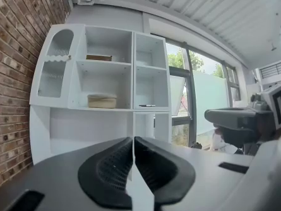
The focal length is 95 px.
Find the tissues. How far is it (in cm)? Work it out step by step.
Location: (102, 101)
Edge pixels: (87, 101), (116, 101)
Size in pixels = 116 − 87 = 29 px
Real size ≈ 20.8 cm
Distance from the camera = focal length × real size ÷ size in pixels = 95 × 20.8 ÷ 29 = 68.1 cm
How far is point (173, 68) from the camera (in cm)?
153.8
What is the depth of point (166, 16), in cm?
127.0
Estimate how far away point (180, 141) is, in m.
1.503
